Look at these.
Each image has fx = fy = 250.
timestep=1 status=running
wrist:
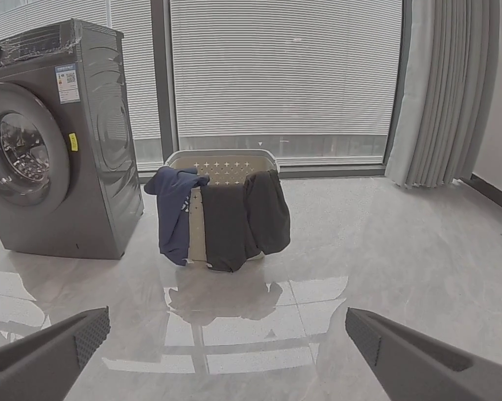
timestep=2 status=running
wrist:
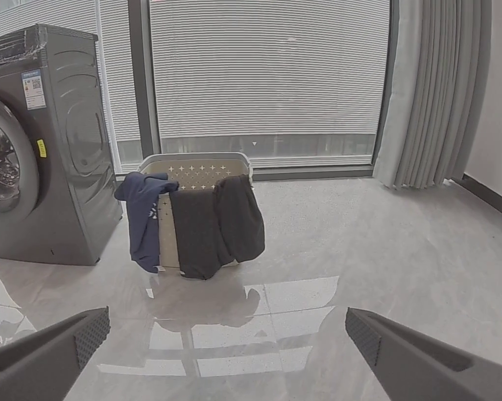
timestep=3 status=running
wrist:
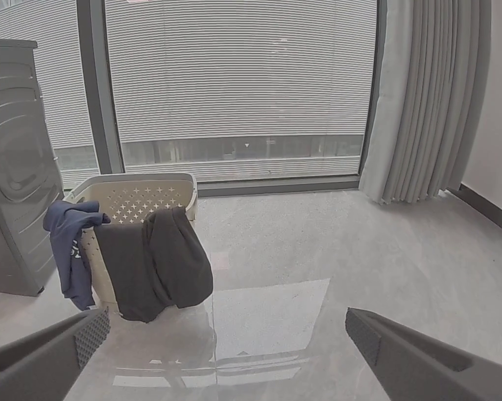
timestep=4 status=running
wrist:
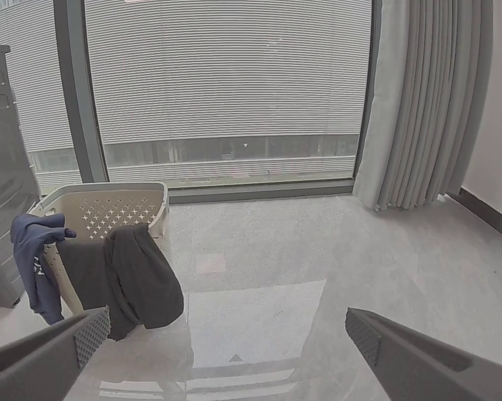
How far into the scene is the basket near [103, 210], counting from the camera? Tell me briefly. Maybe 73.4 cm.
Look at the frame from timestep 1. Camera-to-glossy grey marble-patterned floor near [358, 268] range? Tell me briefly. Estimated at 92.0 cm.
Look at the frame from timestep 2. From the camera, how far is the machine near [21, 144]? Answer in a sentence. I'd estimate 54.5 cm.
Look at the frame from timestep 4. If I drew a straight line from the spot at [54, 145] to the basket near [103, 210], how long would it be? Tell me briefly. Looks like 71.2 cm.
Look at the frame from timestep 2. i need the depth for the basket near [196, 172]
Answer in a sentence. I'd estimate 96.4 cm.
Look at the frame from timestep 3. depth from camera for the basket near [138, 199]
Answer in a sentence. That's 80.3 cm.
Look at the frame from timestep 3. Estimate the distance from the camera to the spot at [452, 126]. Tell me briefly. Looks like 117.3 cm.
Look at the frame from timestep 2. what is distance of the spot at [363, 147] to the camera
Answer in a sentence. The depth is 167.6 cm.
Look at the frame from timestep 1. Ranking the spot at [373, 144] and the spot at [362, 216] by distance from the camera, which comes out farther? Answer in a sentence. The spot at [373, 144], it's more distant.
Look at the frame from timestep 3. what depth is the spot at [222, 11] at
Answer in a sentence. I'd say 102.1 cm.
